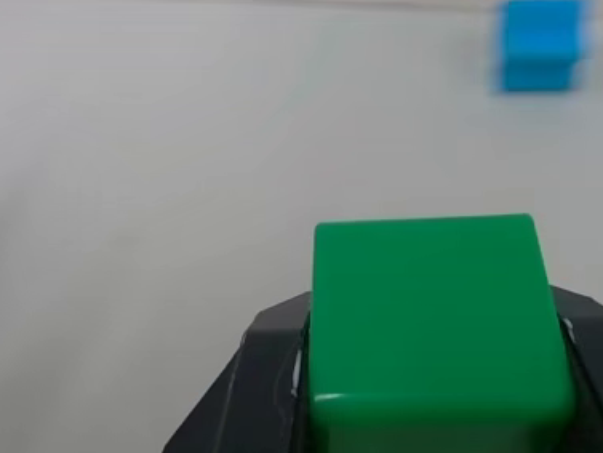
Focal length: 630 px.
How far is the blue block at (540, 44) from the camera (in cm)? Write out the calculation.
True size ≈ 3.1 cm
Opposite edges: (499, 44), (584, 44)
Apparent size = 584 − 499 = 85 px
Distance = focal length × true size / apparent size = 630 × 3.1 / 85 = 23.0 cm
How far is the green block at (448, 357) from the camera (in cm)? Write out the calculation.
True size ≈ 2.8 cm
Opposite edges: (309, 364), (563, 353)
Apparent size = √((563 − 309)² + (364 − 353)²) = 254 px
Distance = focal length × true size / apparent size = 630 × 2.8 / 254 = 6.9 cm
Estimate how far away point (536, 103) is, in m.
0.227
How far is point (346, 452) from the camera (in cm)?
7.4
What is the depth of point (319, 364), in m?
0.070
